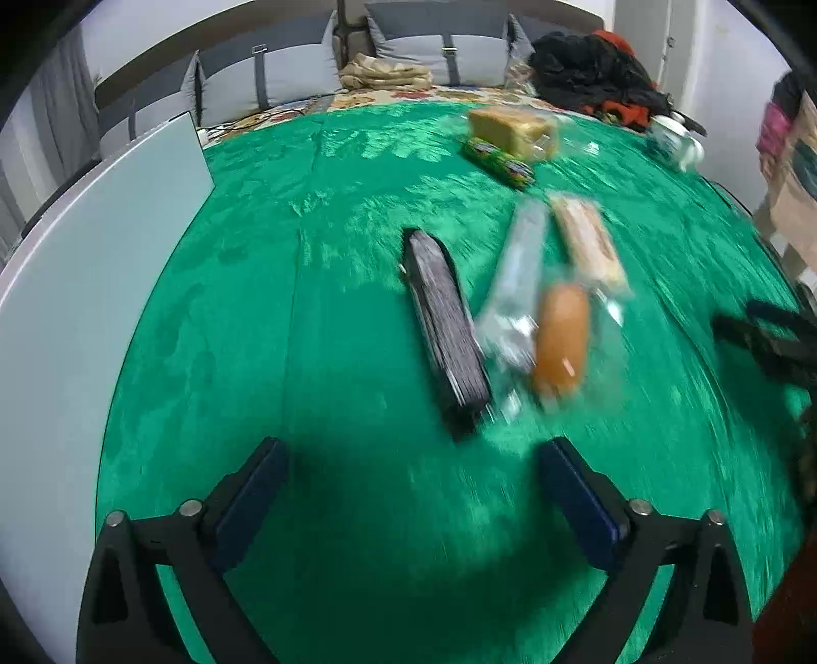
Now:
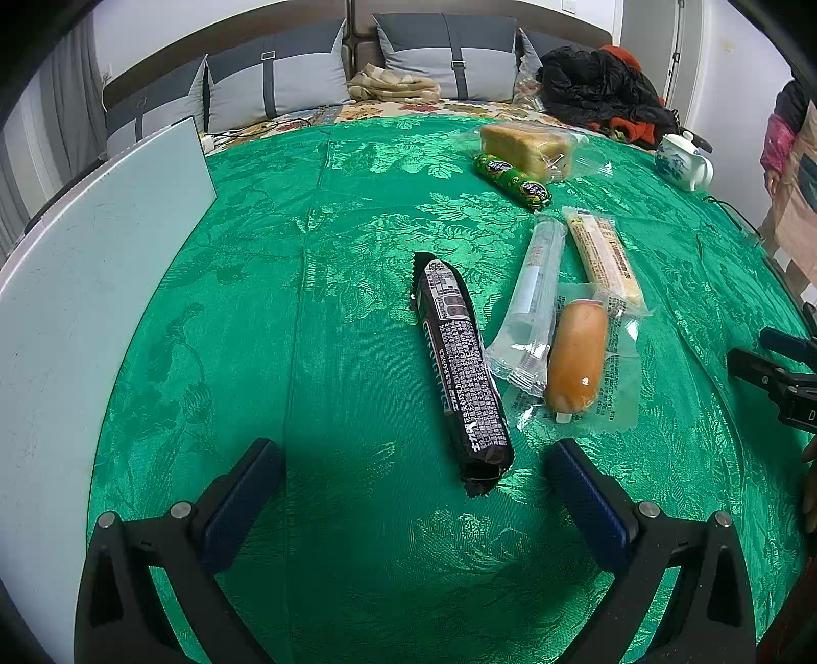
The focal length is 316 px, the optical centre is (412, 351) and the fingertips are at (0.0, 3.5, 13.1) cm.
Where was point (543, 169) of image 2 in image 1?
[528, 151]
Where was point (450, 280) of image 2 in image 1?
[437, 252]
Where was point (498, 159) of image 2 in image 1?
[485, 142]
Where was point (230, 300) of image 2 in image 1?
[232, 279]
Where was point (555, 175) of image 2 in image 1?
[541, 156]
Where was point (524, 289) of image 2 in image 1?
[508, 265]
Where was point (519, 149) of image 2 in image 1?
[505, 132]
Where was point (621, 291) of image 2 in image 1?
[602, 273]
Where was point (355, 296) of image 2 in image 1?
[348, 269]
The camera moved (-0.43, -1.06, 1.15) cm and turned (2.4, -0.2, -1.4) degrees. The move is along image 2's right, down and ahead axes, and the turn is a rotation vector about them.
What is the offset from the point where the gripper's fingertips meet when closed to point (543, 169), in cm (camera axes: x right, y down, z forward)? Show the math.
In image 1: (528, 151)
Lens distortion: significant, but it mostly cancels in the depth
With the camera's turn undone = (528, 151) rotated by (-2.4, 0.2, 1.4) degrees = (531, 172)
Disparity in x = 531 − 543 = -12 px
Pixels from centre = 531 − 412 = 119 px
Depth = (focal length × move right − pixels from centre × move ahead) ÷ disparity = (316 × (-0.43) − 119 × 1.15) ÷ (-12) = (-135.88 − 136.85) ÷ (-12) = -272.73 ÷ (-12) = 22.7 cm
Right of the camera ≈ 11.4 cm
Down from the camera ≈ -15.9 cm
Offset = (right, down, depth) − fingertips = (11.4, -15.9, 22.7) − (0.0, 3.5, 13.1) = (11.4, -19.4, 9.6) cm
Would the fingertips close on that exact spot? no
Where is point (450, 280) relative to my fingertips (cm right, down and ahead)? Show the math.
In image 1: (437, 252)
Lens distortion: too large to triangulate
Estimated depth ≈ 13.8 cm
Right of the camera = (x − centre x) × depth ÷ focal length = (450 − 412) × 13.8 ÷ 316 = 1.7 cm
Down from the camera = (y − centre y) × depth ÷ focal length = (280 − 351) × 13.8 ÷ 316 = -3.1 cm
Offset = (right, down, depth) − fingertips = (1.7, -3.1, 13.8) − (0.0, 3.5, 13.1) = (1.7, -6.6, 0.7) cm
Would the fingertips close on that exact spot? no
